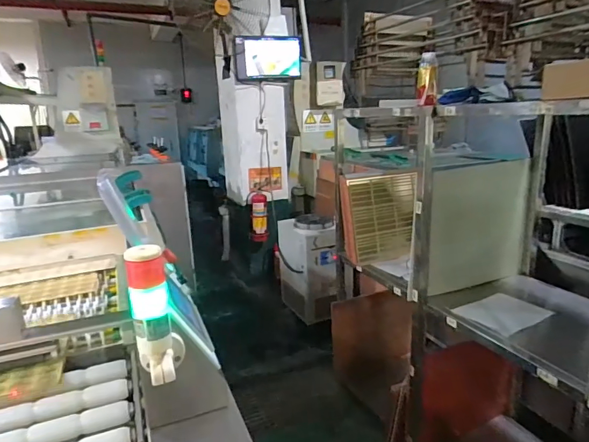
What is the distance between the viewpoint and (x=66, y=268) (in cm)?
157.9

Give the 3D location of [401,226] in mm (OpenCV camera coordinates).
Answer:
(537, 28, 2076)

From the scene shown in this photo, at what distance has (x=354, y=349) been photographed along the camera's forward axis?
92.36 inches

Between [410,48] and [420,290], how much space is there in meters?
1.014

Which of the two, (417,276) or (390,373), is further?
(390,373)

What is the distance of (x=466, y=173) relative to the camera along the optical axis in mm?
1769

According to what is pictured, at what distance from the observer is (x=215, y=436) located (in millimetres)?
665

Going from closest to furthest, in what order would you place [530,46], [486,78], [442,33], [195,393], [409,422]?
1. [195,393]
2. [530,46]
3. [486,78]
4. [442,33]
5. [409,422]

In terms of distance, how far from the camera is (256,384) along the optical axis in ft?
8.089

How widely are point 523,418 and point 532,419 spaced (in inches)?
2.13

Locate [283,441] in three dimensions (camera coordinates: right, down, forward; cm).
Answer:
(-6.1, 121.6, 228.5)

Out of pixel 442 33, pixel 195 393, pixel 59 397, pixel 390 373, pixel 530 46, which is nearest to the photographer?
pixel 195 393

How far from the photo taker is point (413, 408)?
1.769m

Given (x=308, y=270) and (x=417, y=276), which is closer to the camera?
(x=417, y=276)

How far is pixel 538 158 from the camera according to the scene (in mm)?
1687

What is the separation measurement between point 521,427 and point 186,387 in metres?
1.906

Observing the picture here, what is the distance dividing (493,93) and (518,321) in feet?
2.551

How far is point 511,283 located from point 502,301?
225mm

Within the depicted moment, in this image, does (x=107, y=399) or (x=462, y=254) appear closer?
(x=107, y=399)

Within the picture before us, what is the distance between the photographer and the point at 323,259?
293.1 cm

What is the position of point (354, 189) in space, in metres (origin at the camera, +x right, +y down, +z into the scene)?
(0.291, -0.151, 1.998)

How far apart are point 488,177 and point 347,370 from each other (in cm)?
131.5

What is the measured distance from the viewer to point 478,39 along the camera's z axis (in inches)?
54.05
